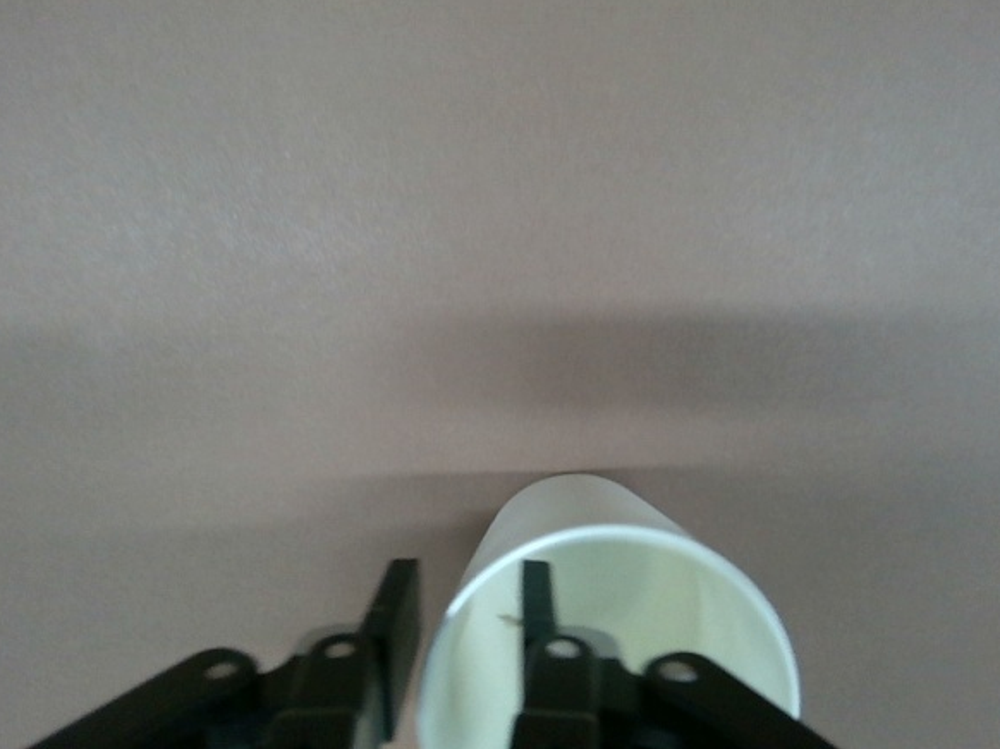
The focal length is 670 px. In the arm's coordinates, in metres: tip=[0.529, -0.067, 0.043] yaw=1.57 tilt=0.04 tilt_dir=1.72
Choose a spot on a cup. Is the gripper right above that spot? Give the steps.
Cup: pixel (634, 583)
Going straight down, the gripper lands at: (467, 623)
Gap right in the picture: about 0.052 m
Gap up in the picture: about -0.011 m (measured parallel to the ground, though from here the point appears above the landing spot)
Picture right, in the arm's axes = (cos(yaw), sin(yaw)) = (cos(1.57), sin(1.57)) = (0.001, 1.000)
Picture up, in the arm's axes = (-sin(yaw), cos(yaw)) = (-1.000, 0.001)
Move = gap right * picture right + gap up * picture up = 0.052 * (0.001, 1.000) + (-0.011) * (-1.000, 0.001) = (0.011, 0.052) m
Goal = tip + move = (0.529, -0.067) + (0.011, 0.052) = (0.540, -0.015) m
Distance to move = sqrt(0.011^2 + 0.052^2) = 0.053 m
Lined up (within 0.02 m)? 0.053 >= 0.02, so no
